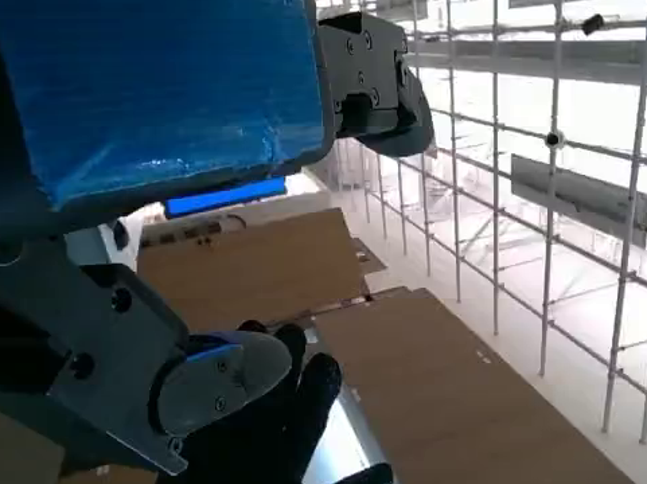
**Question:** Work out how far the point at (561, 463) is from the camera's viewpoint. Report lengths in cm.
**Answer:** 213.3 centimetres.

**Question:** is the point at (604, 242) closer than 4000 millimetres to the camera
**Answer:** Yes.

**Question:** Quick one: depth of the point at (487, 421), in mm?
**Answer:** 2378 millimetres.

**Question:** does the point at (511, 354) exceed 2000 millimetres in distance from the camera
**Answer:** Yes.

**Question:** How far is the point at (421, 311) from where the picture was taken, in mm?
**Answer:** 3240 millimetres.

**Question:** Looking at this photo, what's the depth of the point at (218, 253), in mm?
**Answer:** 3798 millimetres.

